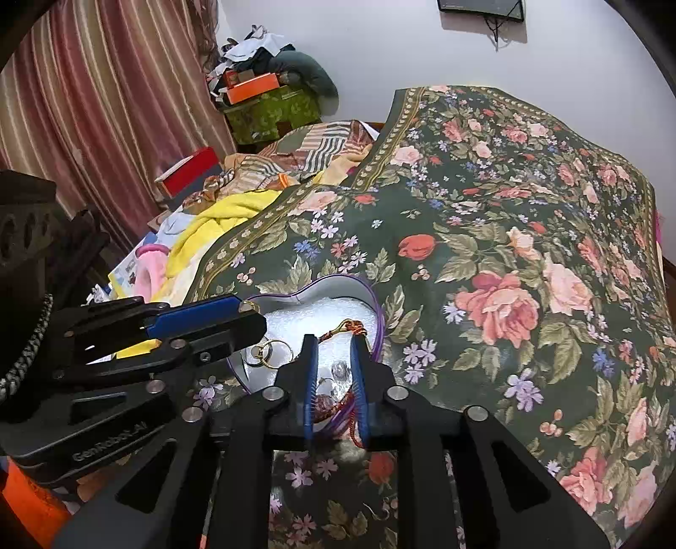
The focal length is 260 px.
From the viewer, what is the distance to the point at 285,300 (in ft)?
0.58

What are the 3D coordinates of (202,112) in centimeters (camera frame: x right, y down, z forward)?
(-81.0, -105.8, 126.1)

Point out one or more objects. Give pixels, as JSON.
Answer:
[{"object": "dark floral bedspread", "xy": [507, 211]}, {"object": "red braided cord", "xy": [344, 327]}, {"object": "heart-shaped tin", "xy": [321, 277]}]

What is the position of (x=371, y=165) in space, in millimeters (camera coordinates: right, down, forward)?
(73, -200, 423)

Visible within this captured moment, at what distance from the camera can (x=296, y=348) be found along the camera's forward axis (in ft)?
0.51

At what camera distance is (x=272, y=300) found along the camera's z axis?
17.6 cm

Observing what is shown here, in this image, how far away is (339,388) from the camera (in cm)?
13.2

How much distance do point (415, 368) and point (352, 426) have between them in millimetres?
54

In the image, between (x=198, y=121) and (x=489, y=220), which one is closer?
(x=489, y=220)

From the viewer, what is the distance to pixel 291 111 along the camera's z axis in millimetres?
1272

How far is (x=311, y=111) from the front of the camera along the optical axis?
4.613ft

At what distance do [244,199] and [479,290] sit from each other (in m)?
0.37

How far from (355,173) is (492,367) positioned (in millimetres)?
402

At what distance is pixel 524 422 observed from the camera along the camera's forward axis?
10.5cm

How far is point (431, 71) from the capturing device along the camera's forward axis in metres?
0.94

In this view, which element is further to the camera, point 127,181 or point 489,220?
point 127,181

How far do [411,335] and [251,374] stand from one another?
104 mm

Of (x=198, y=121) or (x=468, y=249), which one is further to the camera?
(x=198, y=121)
